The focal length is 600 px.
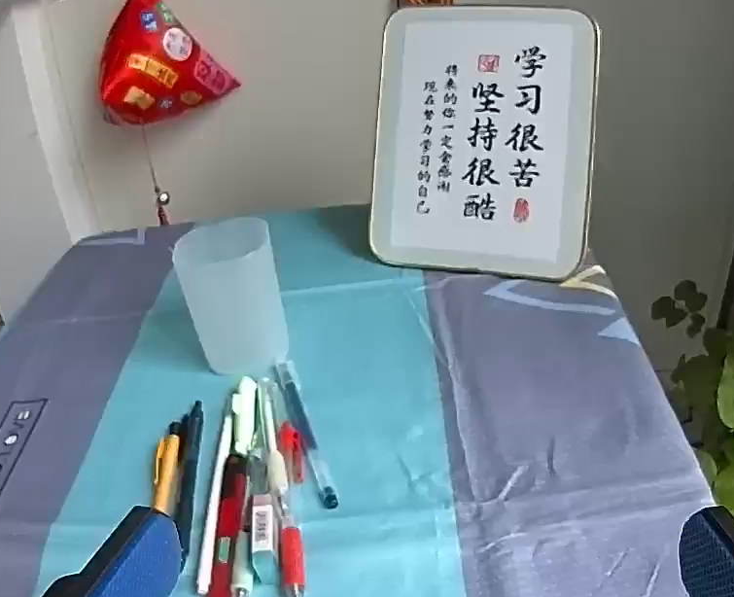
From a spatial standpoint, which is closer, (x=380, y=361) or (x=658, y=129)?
(x=380, y=361)

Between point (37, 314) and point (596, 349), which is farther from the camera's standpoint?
point (37, 314)

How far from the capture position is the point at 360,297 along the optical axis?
1.663 feet

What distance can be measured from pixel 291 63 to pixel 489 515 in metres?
0.67

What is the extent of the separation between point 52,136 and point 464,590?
2.848 feet

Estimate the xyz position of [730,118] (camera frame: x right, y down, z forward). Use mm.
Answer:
(541, -285, 759)

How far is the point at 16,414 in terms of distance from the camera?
0.42m

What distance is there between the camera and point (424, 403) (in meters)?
0.39

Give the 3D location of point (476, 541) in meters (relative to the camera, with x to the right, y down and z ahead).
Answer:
(0.056, 0.127, 0.292)

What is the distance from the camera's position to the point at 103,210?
0.92 meters

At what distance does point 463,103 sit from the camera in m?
0.50

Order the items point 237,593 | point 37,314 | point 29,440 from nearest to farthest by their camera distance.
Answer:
1. point 237,593
2. point 29,440
3. point 37,314

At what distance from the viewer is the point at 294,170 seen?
865mm

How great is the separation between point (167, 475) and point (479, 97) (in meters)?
0.39

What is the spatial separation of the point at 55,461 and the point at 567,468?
34.6 cm

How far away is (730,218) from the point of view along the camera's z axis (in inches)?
33.45

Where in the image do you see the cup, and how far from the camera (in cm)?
(230, 296), 40.4 cm

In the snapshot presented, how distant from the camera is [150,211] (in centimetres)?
91.6
